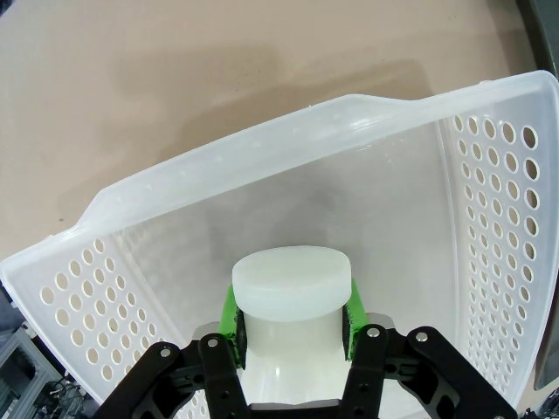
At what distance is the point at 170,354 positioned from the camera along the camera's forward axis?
99mm

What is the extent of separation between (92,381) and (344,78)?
181mm

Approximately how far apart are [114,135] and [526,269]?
0.206 m

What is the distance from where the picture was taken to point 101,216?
91 mm

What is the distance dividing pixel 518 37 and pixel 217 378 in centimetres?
21.6

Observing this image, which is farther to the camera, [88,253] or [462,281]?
[462,281]

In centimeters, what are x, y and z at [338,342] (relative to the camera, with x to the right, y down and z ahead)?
(2.6, 5.6, 12.8)

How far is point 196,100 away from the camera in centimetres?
13.7

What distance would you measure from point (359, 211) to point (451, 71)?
8.7 cm

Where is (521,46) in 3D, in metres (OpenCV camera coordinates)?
(0.135, -0.093, 0.120)

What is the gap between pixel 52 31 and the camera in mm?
119

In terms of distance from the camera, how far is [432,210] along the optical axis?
15.6cm

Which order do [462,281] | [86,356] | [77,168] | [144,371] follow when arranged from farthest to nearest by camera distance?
[462,281] → [77,168] → [86,356] → [144,371]

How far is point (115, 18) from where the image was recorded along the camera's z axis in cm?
12.0

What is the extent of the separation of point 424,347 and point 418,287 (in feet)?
0.293

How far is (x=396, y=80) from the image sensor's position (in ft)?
0.435

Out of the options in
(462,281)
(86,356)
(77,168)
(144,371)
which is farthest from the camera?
(462,281)

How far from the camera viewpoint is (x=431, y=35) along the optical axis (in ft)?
0.404

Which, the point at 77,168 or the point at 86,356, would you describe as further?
the point at 77,168

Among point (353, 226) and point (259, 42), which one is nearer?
point (259, 42)

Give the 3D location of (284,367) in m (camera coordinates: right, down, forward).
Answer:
(0.002, 0.064, 0.123)

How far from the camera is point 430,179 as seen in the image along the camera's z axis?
150 mm

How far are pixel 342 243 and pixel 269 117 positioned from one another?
0.075 meters
